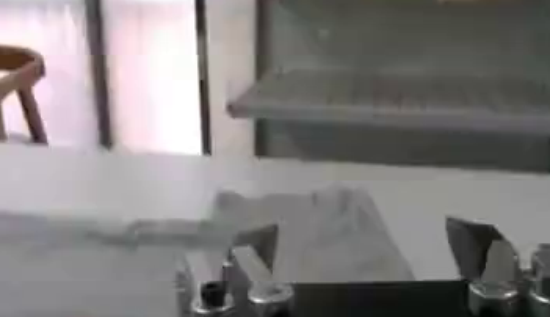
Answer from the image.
<question>What is the depth separation between the spot at (278, 163) and the spot at (105, 21), the farther of the two?</question>
<answer>50.3 inches</answer>
<question>Tell me how far it is between the spot at (331, 262) and the spot at (434, 118).</question>
<answer>31.4 inches</answer>
<question>When you look at this picture and think about how far things are from the camera, which would you say is nearer, the spot at (223, 3) or the spot at (474, 124)?</question>
<answer>the spot at (474, 124)</answer>
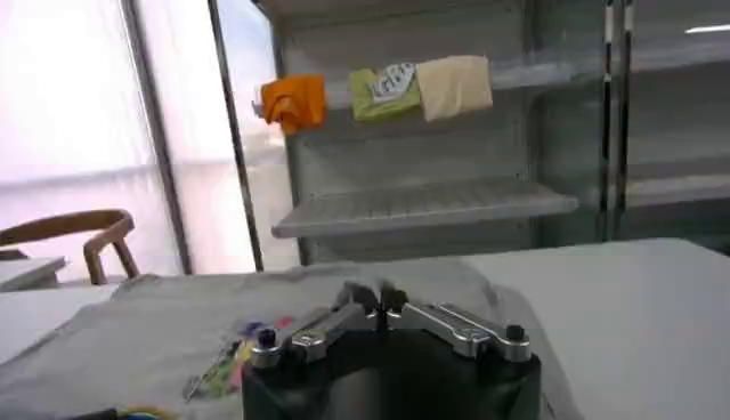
<question>What is the depth separation between the spot at (479, 193) and the spot at (192, 43), the farther of the two?</question>
<answer>16.0 inches</answer>
<question>Tell me how far it is between the spot at (464, 216) and the spot at (653, 324).</question>
<answer>29.6 inches</answer>
<question>When you look at this picture and think about how far things are from the camera, which would you say is nearer, the spot at (464, 216) or the spot at (653, 324)?</question>
<answer>the spot at (653, 324)</answer>
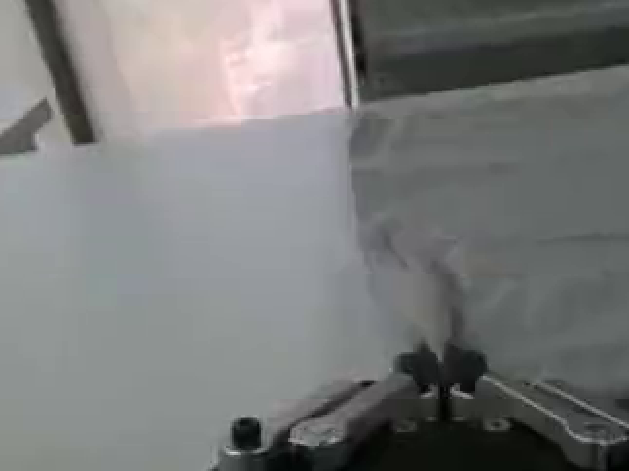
<question>Tell me how far it is between the spot at (481, 164) and the spot at (320, 462).</question>
<answer>11.1 inches</answer>
<question>When you look at this picture and think about how far things are from the camera, which would you say is nearer, the spot at (518, 125) or the spot at (164, 16)?</question>
<answer>the spot at (518, 125)</answer>
